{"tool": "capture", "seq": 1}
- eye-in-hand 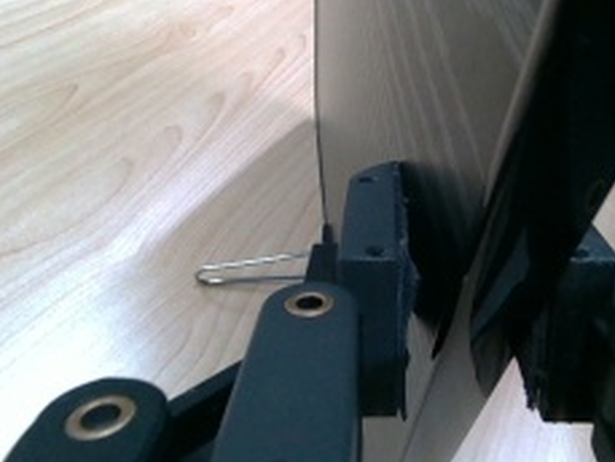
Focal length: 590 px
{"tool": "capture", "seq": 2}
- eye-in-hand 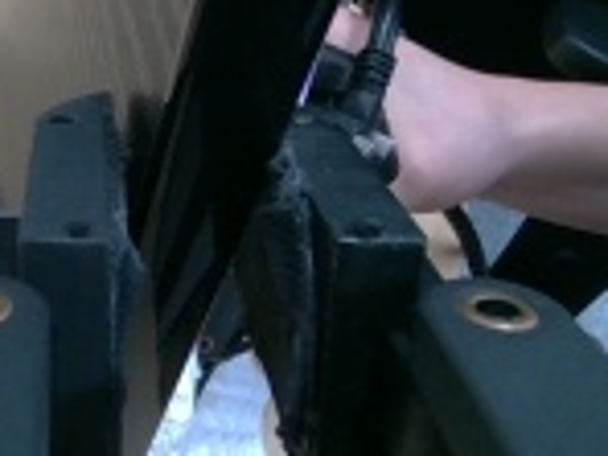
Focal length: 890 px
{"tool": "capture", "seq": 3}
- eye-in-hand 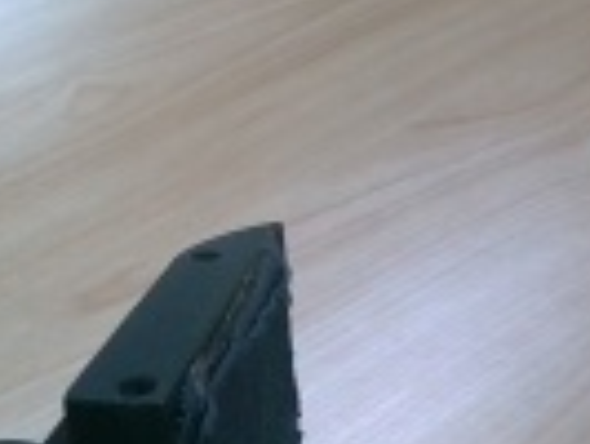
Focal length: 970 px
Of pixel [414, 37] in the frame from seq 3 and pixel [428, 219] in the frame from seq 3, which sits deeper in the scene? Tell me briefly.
The farther one is pixel [414, 37] in the frame from seq 3.
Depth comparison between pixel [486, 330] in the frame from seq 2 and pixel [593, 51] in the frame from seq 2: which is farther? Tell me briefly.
Pixel [593, 51] in the frame from seq 2, it's more distant.
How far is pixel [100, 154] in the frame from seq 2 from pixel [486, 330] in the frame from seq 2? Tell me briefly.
roughly 4.2cm
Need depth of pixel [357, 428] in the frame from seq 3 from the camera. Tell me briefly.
Roughly 24.5cm.
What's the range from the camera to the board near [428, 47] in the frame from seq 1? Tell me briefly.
I'd say 9.2cm.
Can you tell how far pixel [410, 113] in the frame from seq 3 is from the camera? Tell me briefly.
Estimated at 30.9cm.
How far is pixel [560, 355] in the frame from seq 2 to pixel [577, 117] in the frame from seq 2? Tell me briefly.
Best guess: 30.1cm.
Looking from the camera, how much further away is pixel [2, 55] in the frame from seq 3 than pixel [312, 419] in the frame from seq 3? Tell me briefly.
Just about 5.6cm.
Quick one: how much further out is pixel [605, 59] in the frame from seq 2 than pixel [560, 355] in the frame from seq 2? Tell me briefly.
43.0cm farther.
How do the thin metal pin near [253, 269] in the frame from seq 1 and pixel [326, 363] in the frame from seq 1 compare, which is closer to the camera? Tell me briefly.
Pixel [326, 363] in the frame from seq 1 is closer.
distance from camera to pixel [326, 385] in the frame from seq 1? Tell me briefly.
About 6.3cm.
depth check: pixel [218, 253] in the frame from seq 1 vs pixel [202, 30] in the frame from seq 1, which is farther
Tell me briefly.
Pixel [202, 30] in the frame from seq 1, I'd say.
